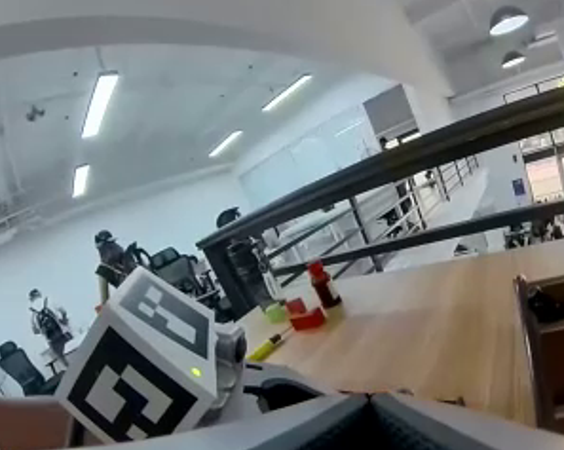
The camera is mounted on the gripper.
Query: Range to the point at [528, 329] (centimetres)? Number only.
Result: 11.2
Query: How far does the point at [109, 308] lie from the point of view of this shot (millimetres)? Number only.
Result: 122
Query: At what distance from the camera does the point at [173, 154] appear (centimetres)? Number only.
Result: 670.3
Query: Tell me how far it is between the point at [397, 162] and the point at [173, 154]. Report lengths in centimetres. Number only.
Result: 682.3
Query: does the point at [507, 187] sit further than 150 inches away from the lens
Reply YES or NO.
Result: YES
